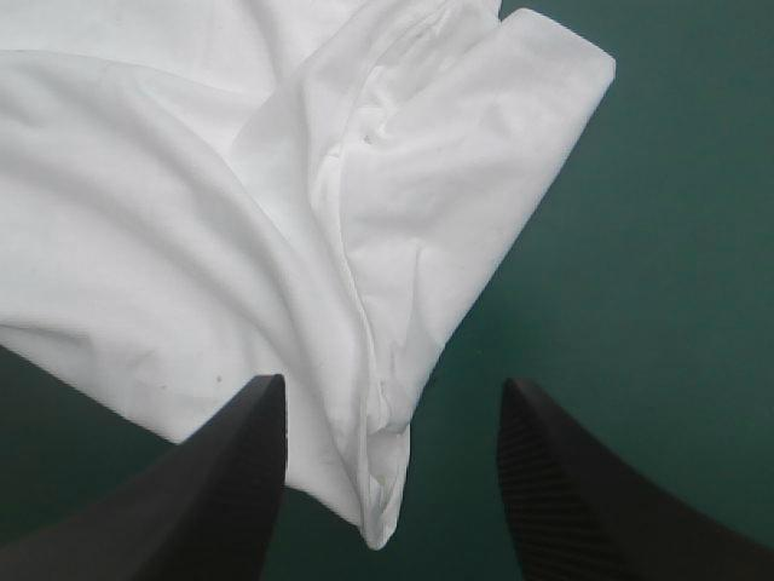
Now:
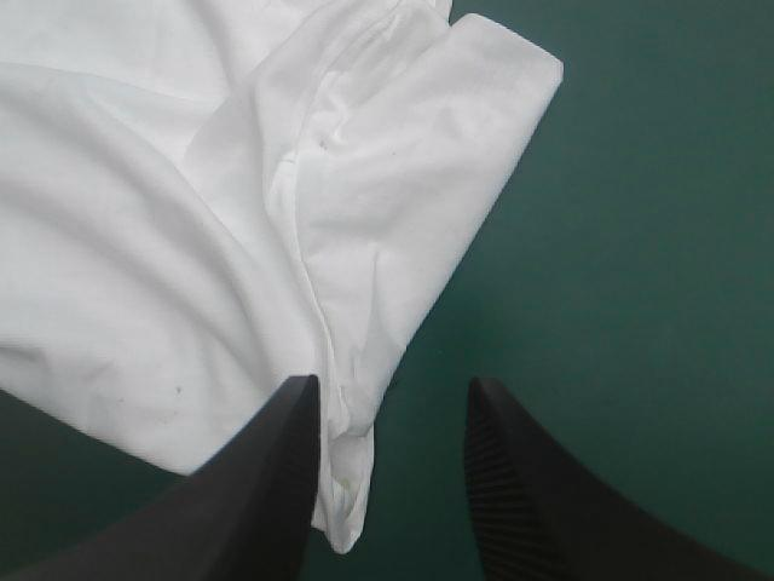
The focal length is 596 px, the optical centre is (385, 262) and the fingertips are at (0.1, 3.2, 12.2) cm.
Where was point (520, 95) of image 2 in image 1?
[571, 93]
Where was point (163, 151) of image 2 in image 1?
[211, 143]
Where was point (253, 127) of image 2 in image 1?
[299, 121]
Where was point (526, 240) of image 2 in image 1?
[571, 240]
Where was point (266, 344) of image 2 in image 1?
[306, 337]
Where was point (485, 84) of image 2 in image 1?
[534, 81]
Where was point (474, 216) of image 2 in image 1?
[519, 214]
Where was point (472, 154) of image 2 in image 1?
[519, 151]
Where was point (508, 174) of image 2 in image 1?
[556, 173]
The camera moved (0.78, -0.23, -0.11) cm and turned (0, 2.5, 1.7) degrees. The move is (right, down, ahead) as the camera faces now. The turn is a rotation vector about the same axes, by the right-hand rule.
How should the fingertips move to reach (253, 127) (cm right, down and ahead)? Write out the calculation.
Match in image 1: (299, 121)
Lens distortion: small
Corrected for the turn = (299, 121) rotated by (0, -2.5, -1.7) degrees = (268, 123)
Parallax in x = 268 - 253 = 15 px
Pixels from centre = 268 - 385 = -117 px
Depth = (focal length * move right - pixels from centre * move ahead) / parallax = (596 * 0.78 - (-117) * (-0.11)) / 15 = (464.88 - 12.87) / 15 = 452.01 / 15 = 30.1 cm
Right of the camera = (x - centre x) * depth / focal length = (253 - 385) * 30.1 / 596 = -6.7 cm
Down from the camera = (y - centre y) * depth / focal length = (127 - 262) * 30.1 / 596 = -6.8 cm
Offset = (right, down, depth) - fingertips = (-6.7, -6.8, 30.1) - (0.1, 3.2, 12.2) = (-6.8, -10.0, 17.9) cm
If I closed now, would that point be between the fingertips? no
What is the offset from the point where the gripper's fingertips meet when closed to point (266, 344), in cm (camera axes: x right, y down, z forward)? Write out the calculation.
Match in image 1: (306, 337)
Lens distortion: small
Corrected for the turn = (306, 337) rotated by (0, -2.5, -1.7) degrees = (282, 340)
Parallax in x = 282 - 266 = 16 px
Pixels from centre = 282 - 385 = -103 px
Depth = (focal length * move right - pixels from centre * move ahead) / parallax = (596 * 0.78 - (-103) * (-0.11)) / 16 = (464.88 - 11.33) / 16 = 453.55 / 16 = 28.3 cm
Right of the camera = (x - centre x) * depth / focal length = (266 - 385) * 28.3 / 596 = -5.7 cm
Down from the camera = (y - centre y) * depth / focal length = (344 - 262) * 28.3 / 596 = 3.9 cm
Offset = (right, down, depth) - fingertips = (-5.7, 3.9, 28.3) - (0.1, 3.2, 12.2) = (-5.8, 0.7, 16.1) cm
If I closed now, would that point be between the fingertips? no
